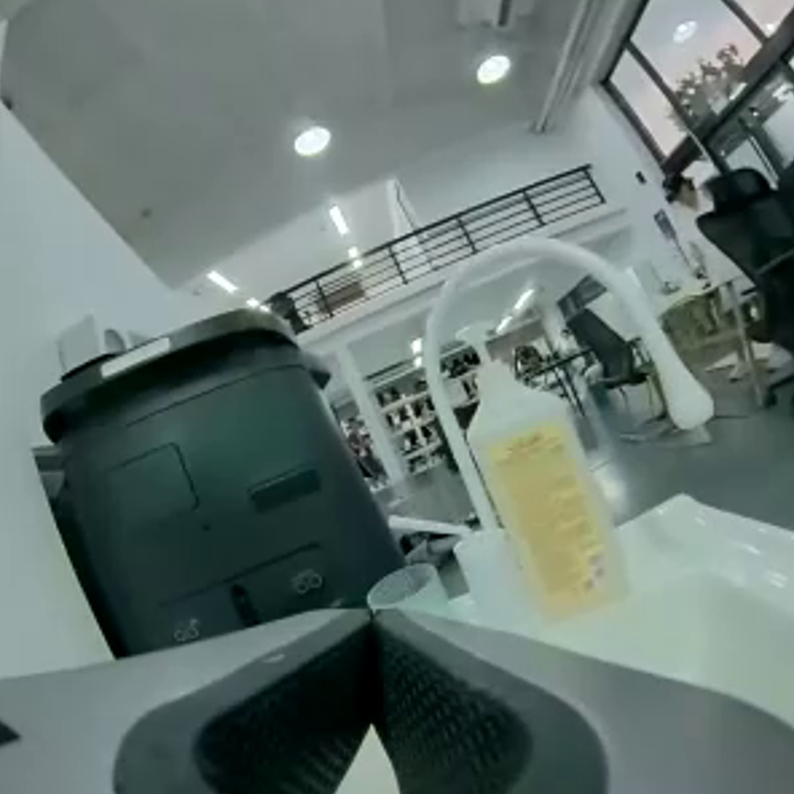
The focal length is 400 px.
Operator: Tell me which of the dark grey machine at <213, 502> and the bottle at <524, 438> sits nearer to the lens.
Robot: the bottle
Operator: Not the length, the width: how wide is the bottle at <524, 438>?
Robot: roughly 9.0 cm
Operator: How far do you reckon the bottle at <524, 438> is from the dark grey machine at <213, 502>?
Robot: roughly 52.2 cm
